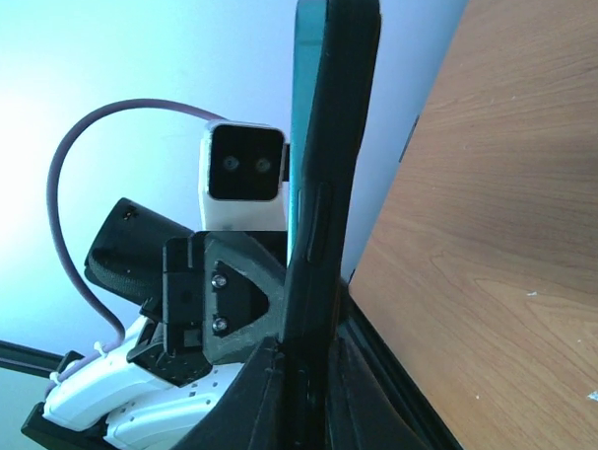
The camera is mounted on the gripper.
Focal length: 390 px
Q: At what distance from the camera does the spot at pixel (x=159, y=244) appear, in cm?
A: 26.8 centimeters
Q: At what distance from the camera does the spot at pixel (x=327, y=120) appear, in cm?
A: 7.1 centimeters
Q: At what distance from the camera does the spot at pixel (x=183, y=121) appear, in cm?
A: 62.9 centimeters
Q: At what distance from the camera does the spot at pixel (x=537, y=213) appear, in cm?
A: 31.1 centimeters
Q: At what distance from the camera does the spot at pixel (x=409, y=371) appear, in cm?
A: 40.5 centimeters
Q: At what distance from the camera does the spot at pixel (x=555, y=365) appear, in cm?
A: 25.4 centimeters
